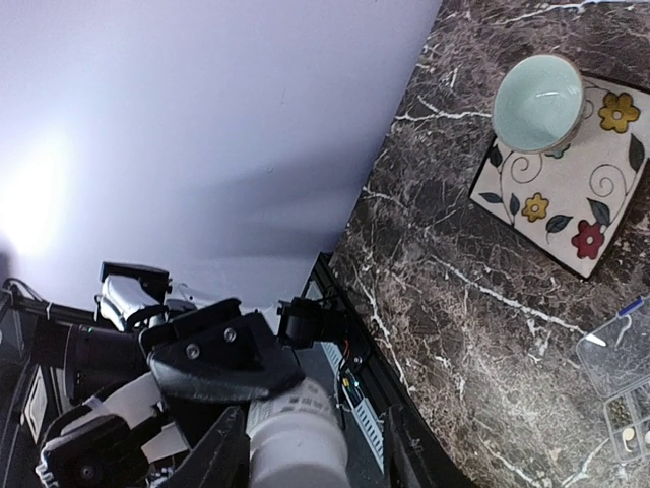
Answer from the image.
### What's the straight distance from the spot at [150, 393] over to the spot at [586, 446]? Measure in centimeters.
Looks like 37.8 cm.

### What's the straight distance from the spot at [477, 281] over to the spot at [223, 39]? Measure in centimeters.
Looks like 57.8 cm.

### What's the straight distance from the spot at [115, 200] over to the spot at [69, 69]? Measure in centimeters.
Looks like 27.9 cm.

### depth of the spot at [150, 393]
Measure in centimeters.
16.8 cm from the camera.

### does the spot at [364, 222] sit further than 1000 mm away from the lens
no

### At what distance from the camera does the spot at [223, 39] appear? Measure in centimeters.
Somewhere near 54.3 cm.

